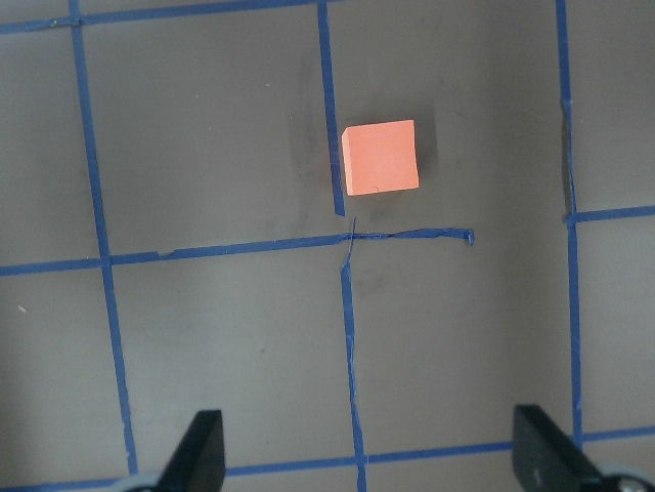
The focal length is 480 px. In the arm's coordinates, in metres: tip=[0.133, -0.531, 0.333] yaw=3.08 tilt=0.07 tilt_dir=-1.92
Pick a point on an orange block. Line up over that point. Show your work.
Orange block: at (379, 151)
Spot straight below the gripper: (337, 292)
Error right in the image ≈ 0.039 m
Error up in the image ≈ 0.134 m
Image right, in the arm's axes = (cos(yaw), sin(yaw)) = (cos(3.08), sin(3.08)) = (-0.998, 0.062)
Image up, in the arm's axes = (-sin(yaw), cos(yaw)) = (-0.062, -0.998)
Move = error right × image right + error up × image up = 0.039 × (-0.998, 0.062) + 0.134 × (-0.062, -0.998) = (-0.047, -0.131) m
Target = tip + move = (0.133, -0.531) + (-0.047, -0.131) = (0.086, -0.662) m
Distance to move = √((-0.047)² + (-0.131)²) = 0.139 m
Lined up already (within 0.02 m)? 0.139 ≥ 0.02, so no
